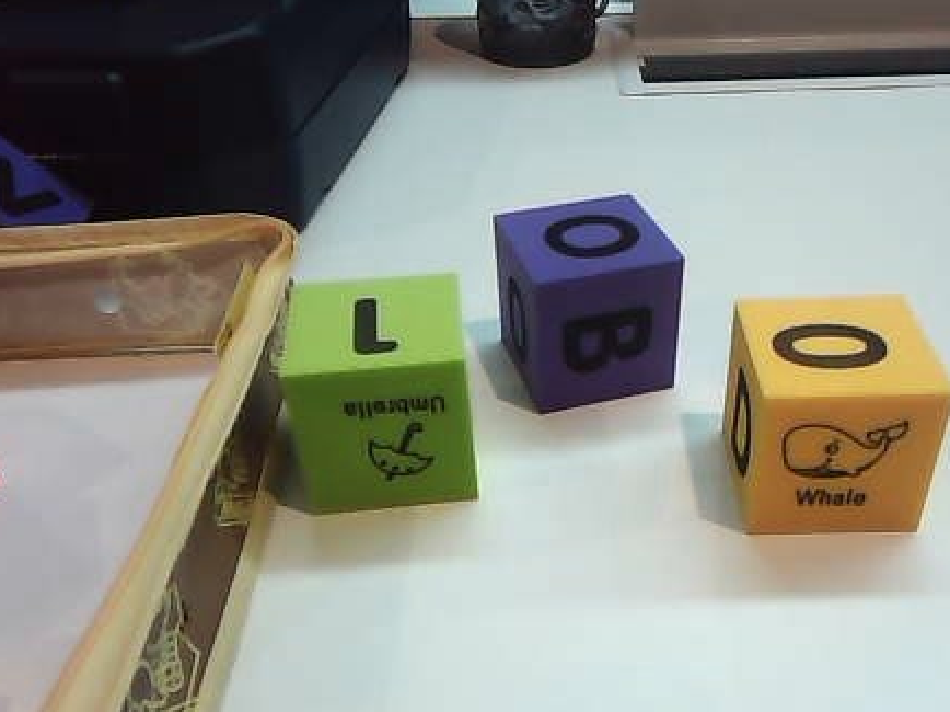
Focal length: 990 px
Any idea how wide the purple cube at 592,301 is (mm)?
The purple cube at 592,301: about 65 millimetres.
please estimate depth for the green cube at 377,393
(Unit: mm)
It's about 274 millimetres away.
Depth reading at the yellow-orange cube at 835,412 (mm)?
The camera is 261 millimetres from the yellow-orange cube at 835,412.
